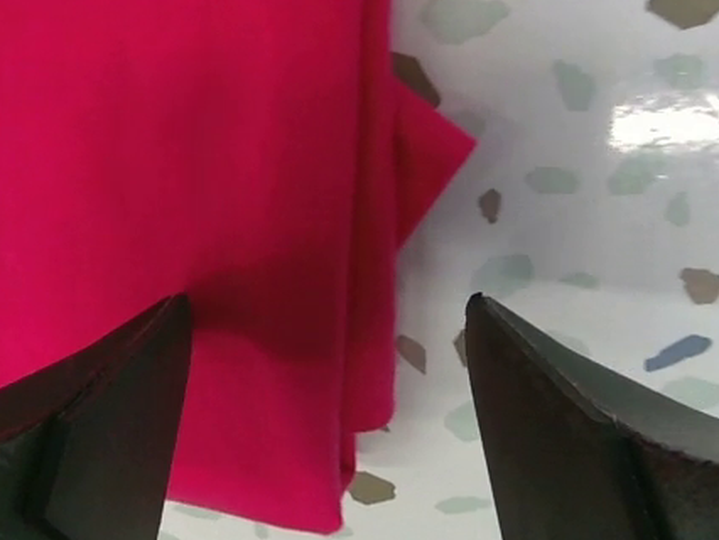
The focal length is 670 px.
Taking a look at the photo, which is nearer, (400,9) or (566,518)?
(566,518)

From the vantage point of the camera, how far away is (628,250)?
6.06 inches

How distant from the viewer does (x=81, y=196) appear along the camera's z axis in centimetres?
14.8

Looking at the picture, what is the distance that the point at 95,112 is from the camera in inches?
5.42

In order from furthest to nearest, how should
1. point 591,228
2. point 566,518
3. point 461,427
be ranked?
1. point 461,427
2. point 591,228
3. point 566,518

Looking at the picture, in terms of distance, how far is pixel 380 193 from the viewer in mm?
136

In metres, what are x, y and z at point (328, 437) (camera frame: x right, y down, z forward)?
(-0.008, 0.040, 0.161)

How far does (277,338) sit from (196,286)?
22mm

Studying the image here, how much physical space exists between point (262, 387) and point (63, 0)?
0.095 meters

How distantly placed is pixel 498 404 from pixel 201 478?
92 millimetres

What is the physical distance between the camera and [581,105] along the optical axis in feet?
0.454

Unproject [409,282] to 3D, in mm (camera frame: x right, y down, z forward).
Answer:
(12, 3, 169)

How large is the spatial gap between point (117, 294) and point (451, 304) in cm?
8.3

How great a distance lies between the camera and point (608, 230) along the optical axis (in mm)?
152

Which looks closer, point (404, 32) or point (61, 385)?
point (61, 385)

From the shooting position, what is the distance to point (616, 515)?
0.242ft

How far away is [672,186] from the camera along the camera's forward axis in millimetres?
144

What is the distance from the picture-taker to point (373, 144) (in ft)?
0.429

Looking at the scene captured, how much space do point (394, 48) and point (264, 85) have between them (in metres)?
0.031

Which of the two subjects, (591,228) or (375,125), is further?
(591,228)

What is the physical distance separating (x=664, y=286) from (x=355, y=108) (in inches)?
3.36

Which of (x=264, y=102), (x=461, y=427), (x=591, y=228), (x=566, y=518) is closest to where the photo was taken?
(x=566, y=518)

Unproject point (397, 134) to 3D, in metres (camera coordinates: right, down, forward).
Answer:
(0.008, -0.028, 0.134)
